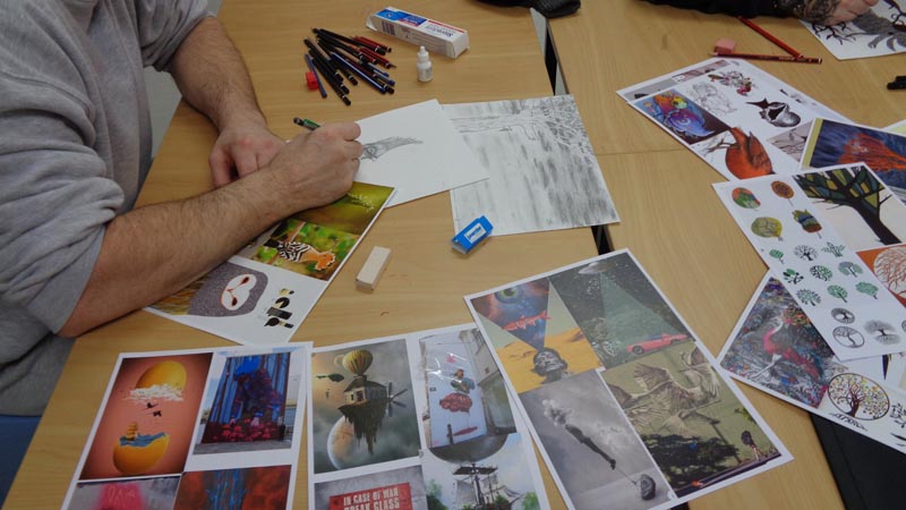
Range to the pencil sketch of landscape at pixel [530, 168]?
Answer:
about 98.4 centimetres
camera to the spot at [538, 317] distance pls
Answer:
about 81.9 centimetres
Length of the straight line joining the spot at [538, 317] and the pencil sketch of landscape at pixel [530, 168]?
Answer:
about 26.1 centimetres
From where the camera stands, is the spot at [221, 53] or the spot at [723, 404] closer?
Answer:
the spot at [723, 404]
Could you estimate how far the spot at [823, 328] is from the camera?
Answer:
about 79.1 centimetres
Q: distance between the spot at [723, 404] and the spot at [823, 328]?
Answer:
about 16.5 centimetres
